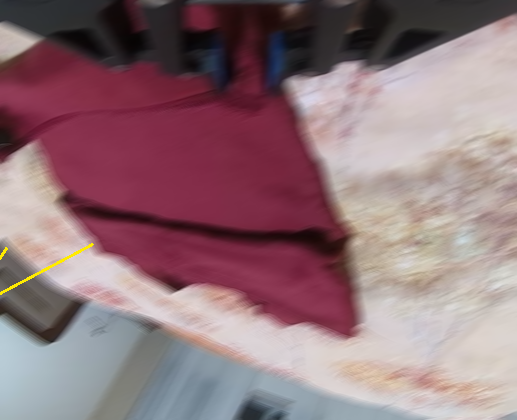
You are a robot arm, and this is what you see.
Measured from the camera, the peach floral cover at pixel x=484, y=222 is 158 mm away.
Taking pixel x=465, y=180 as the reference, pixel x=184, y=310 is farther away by 463 mm.
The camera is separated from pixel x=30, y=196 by 579 mm.
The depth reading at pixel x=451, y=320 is 253 mm.
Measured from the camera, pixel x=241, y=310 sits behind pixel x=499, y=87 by 377 mm.
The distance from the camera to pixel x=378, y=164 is 175 mm.
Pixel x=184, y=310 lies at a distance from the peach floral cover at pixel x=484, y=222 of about 569 mm.
